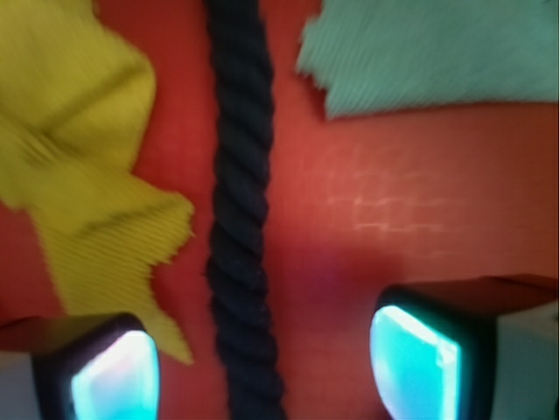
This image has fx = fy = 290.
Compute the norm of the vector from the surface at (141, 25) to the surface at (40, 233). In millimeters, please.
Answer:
Roughly 78 mm
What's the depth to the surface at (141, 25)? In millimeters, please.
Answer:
Roughly 95 mm
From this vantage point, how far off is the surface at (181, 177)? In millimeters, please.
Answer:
Roughly 95 mm
